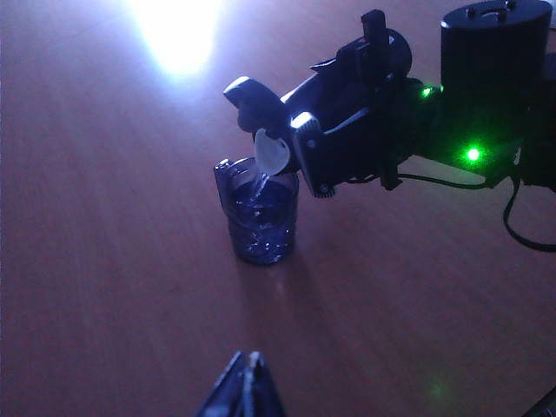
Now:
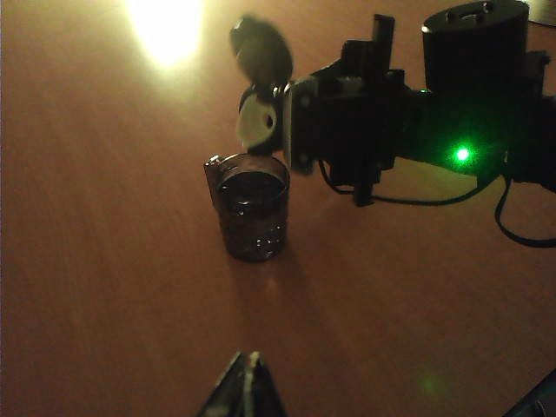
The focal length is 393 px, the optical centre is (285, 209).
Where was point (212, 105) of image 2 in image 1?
[221, 108]
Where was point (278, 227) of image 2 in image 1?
[287, 231]
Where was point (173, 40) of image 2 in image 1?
[183, 44]
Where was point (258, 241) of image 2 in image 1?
[267, 245]
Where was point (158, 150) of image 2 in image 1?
[168, 153]
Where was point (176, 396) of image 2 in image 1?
[184, 398]
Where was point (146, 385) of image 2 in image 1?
[154, 386]
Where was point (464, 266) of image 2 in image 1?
[473, 271]
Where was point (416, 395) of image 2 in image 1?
[425, 401]
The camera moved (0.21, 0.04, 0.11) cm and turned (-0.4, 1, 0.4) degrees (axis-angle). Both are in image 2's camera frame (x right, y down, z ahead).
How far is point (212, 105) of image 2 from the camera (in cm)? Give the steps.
In image 1: (221, 108)
Lens distortion: small
Without the rotation = (221, 108) rotated by (0.4, -1, -0.4) degrees = (213, 105)
Shift in x = 213 - 212 = 1 px, too small to triangulate
Depth by eye ≈ 65.9 cm
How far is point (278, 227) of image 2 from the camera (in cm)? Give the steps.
In image 1: (287, 231)
Lens distortion: small
Without the rotation = (287, 231) rotated by (0.4, -1, -0.4) degrees = (280, 228)
Shift in x = 280 - 278 = 2 px, too small to triangulate
Depth by eye ≈ 41.8 cm
